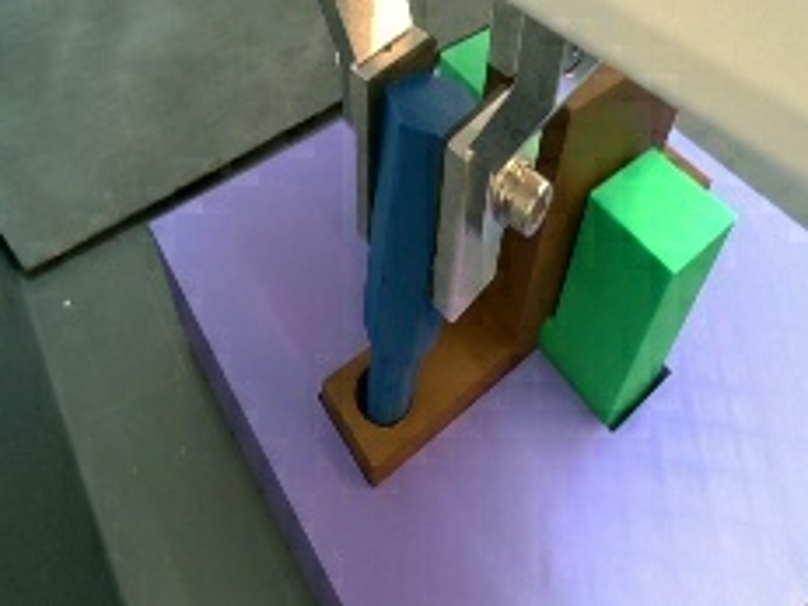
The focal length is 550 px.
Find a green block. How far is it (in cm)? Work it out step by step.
Position in the image: (652, 236)
Edge pixels: (573, 260), (687, 313)
Apparent span = √((687 − 573)² + (313 − 260)²) = 126 px
Real span ≈ 3.7 cm
Distance = focal length × real span / apparent span = 550 × 3.7 / 126 = 16.2 cm
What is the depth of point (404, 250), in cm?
13.3
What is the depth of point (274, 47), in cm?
33.5
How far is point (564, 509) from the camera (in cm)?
17.1
